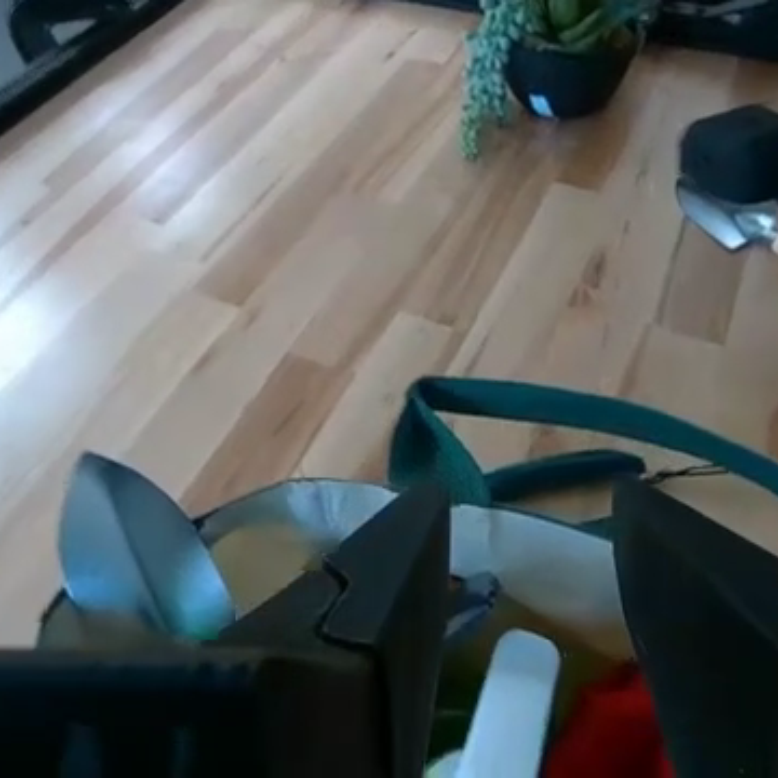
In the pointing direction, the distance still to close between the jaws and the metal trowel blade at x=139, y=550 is 4.6 centimeters.
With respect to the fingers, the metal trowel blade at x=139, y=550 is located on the left.
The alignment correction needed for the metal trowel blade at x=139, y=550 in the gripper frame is 8.8 centimeters left and 3.6 centimeters down.
